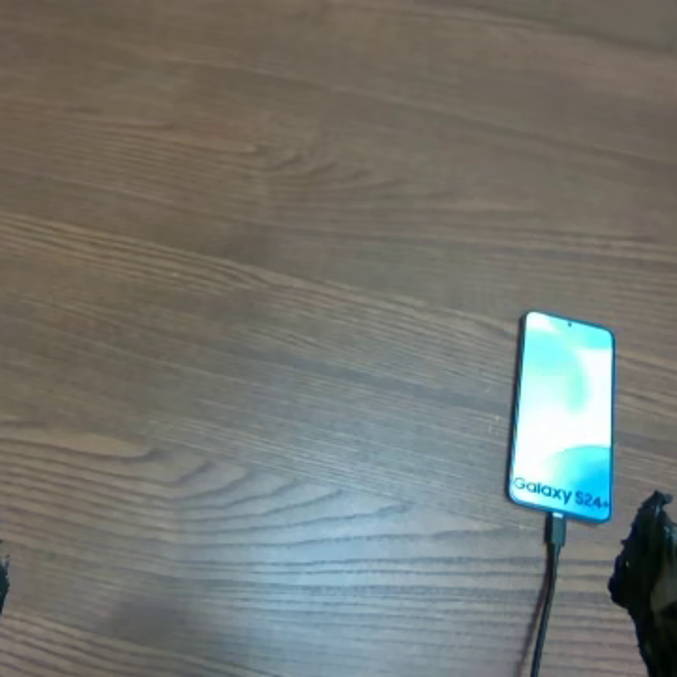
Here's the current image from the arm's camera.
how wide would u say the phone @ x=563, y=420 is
Around 0.076 meters

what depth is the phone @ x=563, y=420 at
Around 0.461 meters

